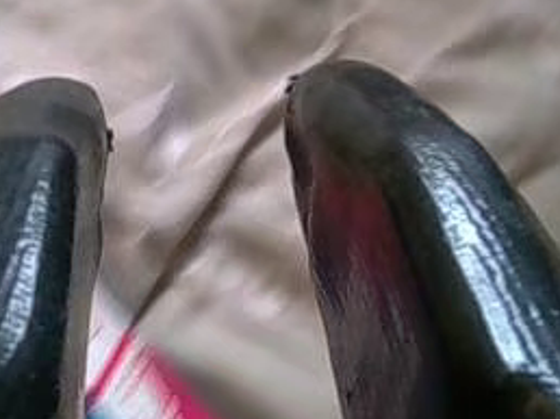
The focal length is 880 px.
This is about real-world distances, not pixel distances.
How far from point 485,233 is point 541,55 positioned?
0.372m

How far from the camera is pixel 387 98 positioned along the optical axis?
83 mm

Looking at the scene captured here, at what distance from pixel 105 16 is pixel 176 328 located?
0.145m

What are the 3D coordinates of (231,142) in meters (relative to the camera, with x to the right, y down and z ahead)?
(-0.021, -0.028, 0.358)

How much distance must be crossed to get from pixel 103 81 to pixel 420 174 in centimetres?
30.2

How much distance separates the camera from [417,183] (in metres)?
0.070

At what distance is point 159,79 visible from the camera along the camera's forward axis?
362 mm

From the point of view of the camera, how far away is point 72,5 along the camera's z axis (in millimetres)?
372

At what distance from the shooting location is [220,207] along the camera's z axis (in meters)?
0.345

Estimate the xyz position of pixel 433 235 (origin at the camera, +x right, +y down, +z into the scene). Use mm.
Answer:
(11, 2, 66)

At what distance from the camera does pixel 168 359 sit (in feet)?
1.014

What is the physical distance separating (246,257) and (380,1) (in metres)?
0.151

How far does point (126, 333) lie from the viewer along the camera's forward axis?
304 mm

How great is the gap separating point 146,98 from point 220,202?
0.055 m

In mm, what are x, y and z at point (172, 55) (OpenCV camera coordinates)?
(-47, -66, 370)

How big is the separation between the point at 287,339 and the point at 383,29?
0.522 feet

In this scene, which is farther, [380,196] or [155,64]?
[155,64]

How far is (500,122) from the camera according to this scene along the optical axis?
1.290 feet

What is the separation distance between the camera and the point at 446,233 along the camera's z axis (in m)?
0.066
